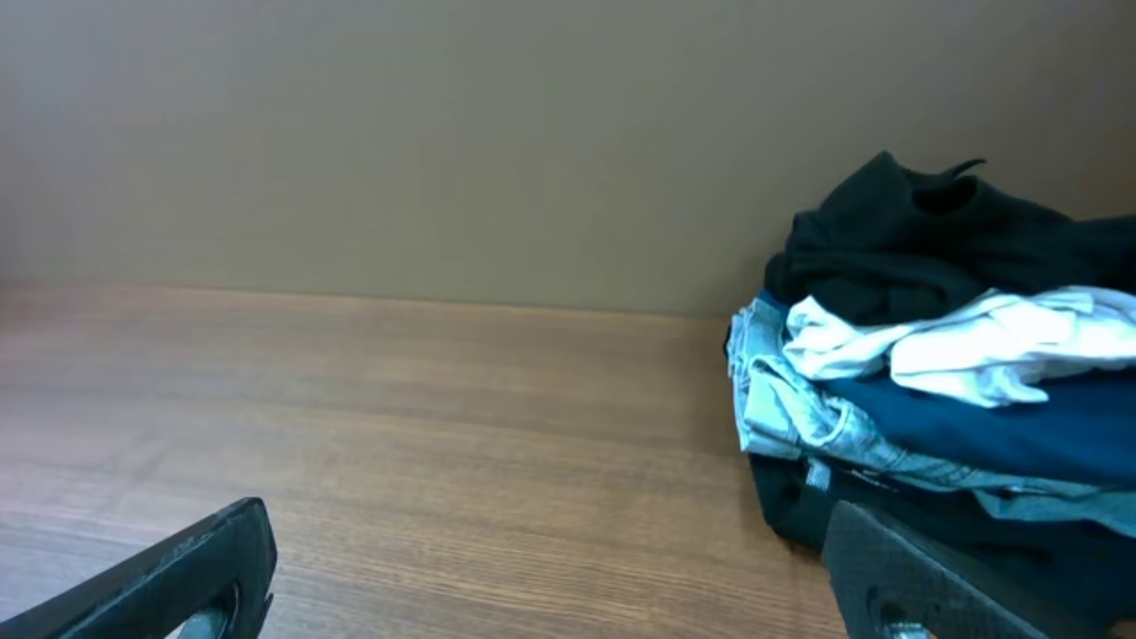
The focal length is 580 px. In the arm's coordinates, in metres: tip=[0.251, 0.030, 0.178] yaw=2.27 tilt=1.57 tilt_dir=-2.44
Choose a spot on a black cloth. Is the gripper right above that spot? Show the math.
Black cloth: pixel (913, 240)
Where the gripper would land: below the image
Error right in the image ≈ 0.214 m
Error up in the image ≈ 0.273 m
Image right, in the arm's axes = (cos(yaw), sin(yaw)) = (cos(2.27), sin(2.27)) = (-0.644, 0.765)
Image up, in the arm's axes = (-sin(yaw), cos(yaw)) = (-0.765, -0.644)
Move = error right × image right + error up × image up = 0.214 × (-0.644, 0.765) + 0.273 × (-0.765, -0.644) = (-0.347, -0.012) m
Goal = tip + move = (0.251, 0.030) + (-0.347, -0.012) = (-0.096, 0.018) m
Distance to move = √((-0.347)² + (-0.012)²) = 0.347 m
Lined up (within 0.02 m)? 0.347 ≥ 0.02, so no
